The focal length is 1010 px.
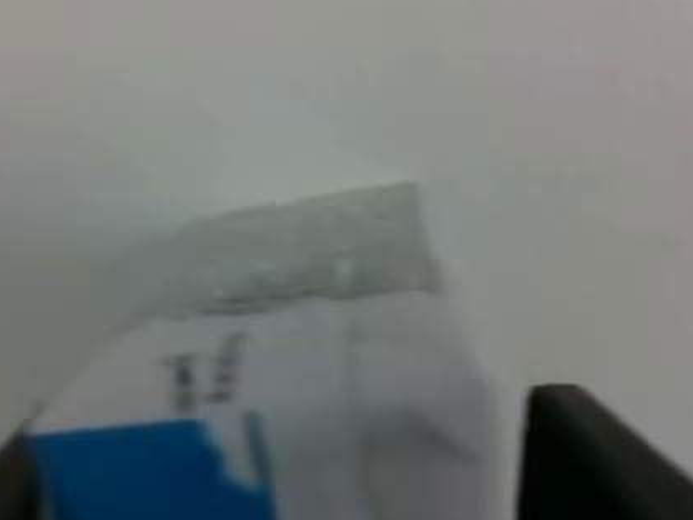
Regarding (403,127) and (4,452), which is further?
(403,127)

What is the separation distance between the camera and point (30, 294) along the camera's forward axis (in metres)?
0.183

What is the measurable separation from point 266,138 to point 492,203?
0.136 feet

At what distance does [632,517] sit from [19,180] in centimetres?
12.7

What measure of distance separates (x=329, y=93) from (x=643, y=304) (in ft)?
0.219

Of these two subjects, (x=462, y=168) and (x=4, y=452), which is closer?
(x=4, y=452)

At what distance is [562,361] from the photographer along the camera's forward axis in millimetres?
186

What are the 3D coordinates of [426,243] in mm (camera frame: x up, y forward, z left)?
(3, 182, -14)

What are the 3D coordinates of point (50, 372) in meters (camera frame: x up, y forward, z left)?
(-0.021, 0.186, 0.055)

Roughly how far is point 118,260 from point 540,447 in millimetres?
97

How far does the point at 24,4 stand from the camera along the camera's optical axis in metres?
0.173

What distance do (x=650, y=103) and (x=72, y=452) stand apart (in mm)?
128

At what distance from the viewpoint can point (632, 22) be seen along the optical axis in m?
0.175

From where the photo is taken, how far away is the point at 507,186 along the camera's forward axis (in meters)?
0.180

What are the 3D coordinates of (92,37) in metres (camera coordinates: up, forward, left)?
(0.039, 0.174, 0.044)

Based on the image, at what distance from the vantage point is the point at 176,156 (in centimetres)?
17.9

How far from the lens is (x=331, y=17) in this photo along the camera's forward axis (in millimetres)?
174

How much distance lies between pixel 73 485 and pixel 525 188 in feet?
0.381

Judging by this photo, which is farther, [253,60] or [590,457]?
[253,60]

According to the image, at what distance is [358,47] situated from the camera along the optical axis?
0.175m

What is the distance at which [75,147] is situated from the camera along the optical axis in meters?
0.178
